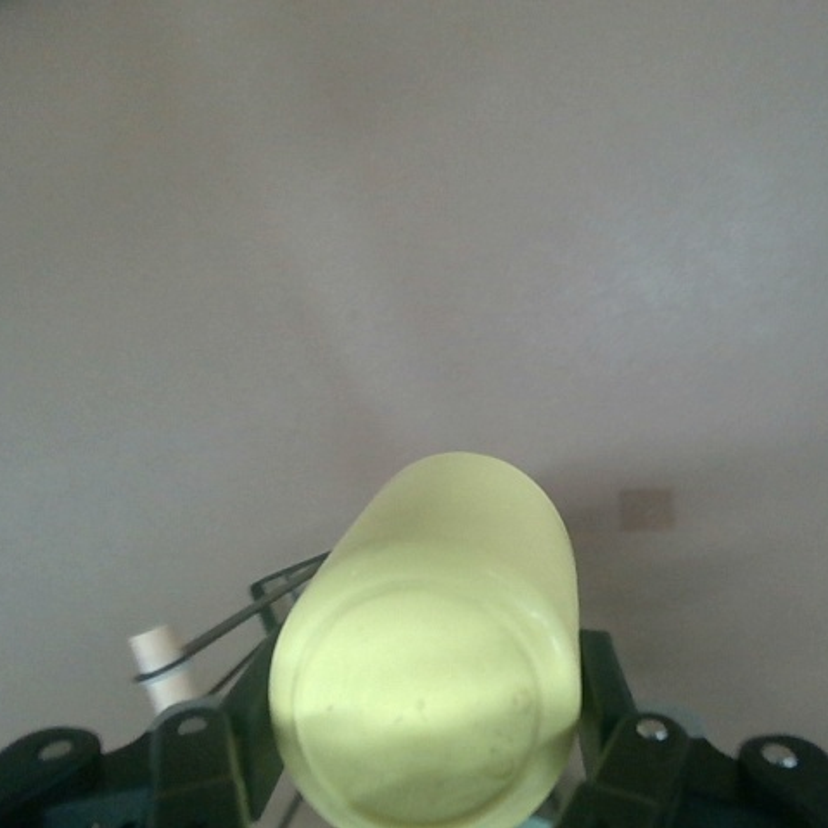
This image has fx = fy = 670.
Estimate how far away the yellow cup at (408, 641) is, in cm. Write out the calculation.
True size ≈ 5.5 cm
Edge pixels: (279, 641), (576, 641)
Size in pixels = 576 - 279 = 297 px
Distance from the camera = focal length * true size / size in pixels = 670 * 5.5 / 297 = 12.4 cm
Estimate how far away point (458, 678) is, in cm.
12.0
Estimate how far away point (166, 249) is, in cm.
41.8
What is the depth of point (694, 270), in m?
0.358
